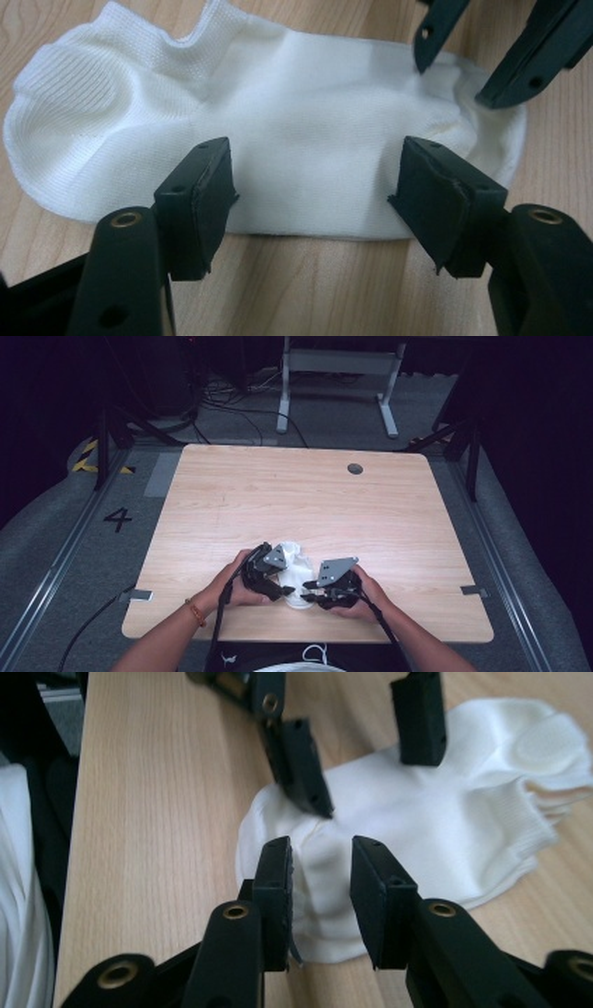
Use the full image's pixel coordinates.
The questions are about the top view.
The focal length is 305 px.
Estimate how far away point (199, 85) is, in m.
0.105
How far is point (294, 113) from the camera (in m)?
0.101
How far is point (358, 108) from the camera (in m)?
0.100
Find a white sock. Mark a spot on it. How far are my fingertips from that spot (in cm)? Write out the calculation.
Where the fingertips would meet: pixel (323, 174), depth ≈ 11.2 cm
White sock: pixel (280, 141), depth ≈ 10.0 cm
Ahead = object depth - fingertip depth = 10.0 - 11.2 = -1.2 cm
Right of the fingertips ≈ -1.5 cm
Down from the fingertips ≈ -1.1 cm
Straight-line distance = sqrt(ahead^2 + right^2 + down^2) = sqrt((-1.2)^2 + (-1.5)^2 + (-1.1)^2) = 2.2 cm
